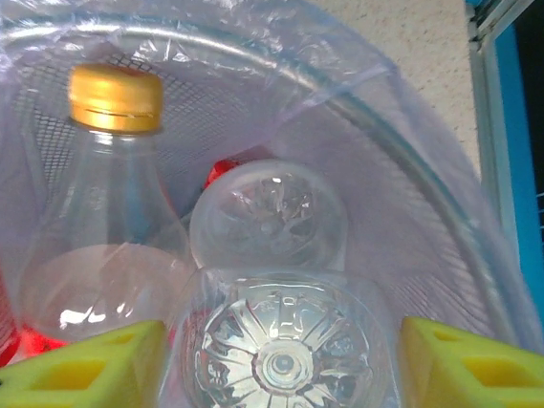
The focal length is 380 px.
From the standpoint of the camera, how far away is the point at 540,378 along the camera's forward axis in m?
0.06

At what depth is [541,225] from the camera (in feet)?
1.36

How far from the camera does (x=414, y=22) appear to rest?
45.3 cm

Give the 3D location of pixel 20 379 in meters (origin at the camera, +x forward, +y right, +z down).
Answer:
(0.064, -0.043, 0.030)

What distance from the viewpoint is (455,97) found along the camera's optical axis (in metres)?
0.44

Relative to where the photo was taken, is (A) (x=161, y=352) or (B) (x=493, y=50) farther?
(B) (x=493, y=50)

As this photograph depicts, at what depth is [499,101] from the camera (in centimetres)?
45.7

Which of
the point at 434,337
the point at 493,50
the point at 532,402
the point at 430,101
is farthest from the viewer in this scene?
the point at 493,50

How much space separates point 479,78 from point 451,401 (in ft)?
1.67

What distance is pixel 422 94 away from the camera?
434mm

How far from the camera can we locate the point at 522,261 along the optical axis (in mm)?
411

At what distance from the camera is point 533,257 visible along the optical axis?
16.15 inches

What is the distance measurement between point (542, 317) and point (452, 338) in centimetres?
41.7

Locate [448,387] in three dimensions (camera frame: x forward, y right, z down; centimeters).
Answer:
(6.5, 3.1, 3.2)

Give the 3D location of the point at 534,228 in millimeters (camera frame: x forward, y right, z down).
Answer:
(416, 297, 28)

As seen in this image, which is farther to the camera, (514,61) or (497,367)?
(514,61)

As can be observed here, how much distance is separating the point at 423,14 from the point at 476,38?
84mm

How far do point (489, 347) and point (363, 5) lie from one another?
0.47 metres

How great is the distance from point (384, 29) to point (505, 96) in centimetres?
17.2

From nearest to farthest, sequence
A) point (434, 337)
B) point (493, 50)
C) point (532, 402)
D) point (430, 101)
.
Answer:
point (532, 402) → point (434, 337) → point (430, 101) → point (493, 50)

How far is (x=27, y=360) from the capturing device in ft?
0.23
